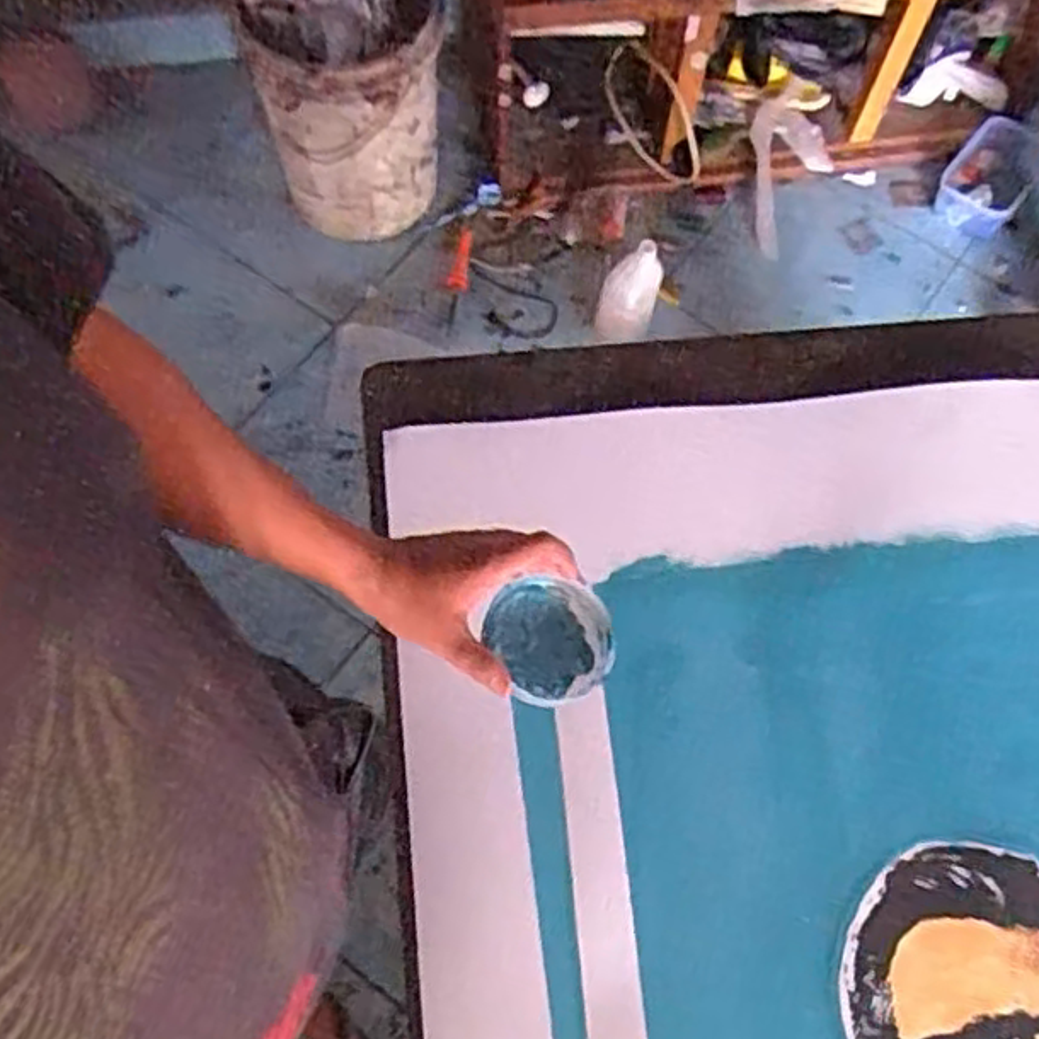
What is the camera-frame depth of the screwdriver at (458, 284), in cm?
173.1
